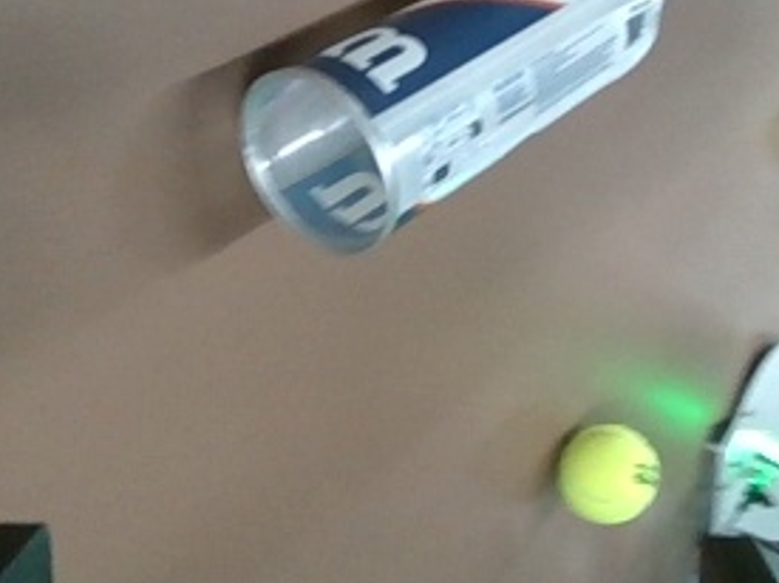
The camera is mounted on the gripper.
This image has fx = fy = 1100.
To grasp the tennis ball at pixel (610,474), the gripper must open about 7 centimetres.
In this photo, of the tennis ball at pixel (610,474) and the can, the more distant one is the tennis ball.
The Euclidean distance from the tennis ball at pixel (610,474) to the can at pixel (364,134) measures 42 centimetres.
